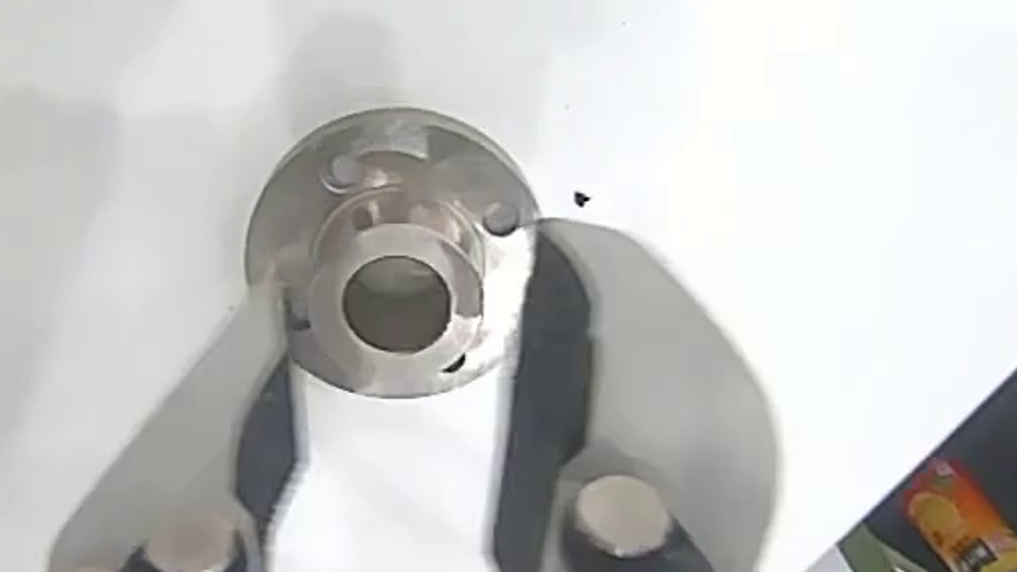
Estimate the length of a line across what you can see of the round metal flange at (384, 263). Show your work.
Actual size: about 5.1 cm
Opposite edges: (356, 391), (420, 110)
Size in pixels = sqrt((420 - 356)^2 + (391 - 110)^2) = 288 px
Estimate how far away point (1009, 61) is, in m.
0.165
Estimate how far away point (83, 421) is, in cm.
19.8
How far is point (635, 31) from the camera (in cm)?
16.3
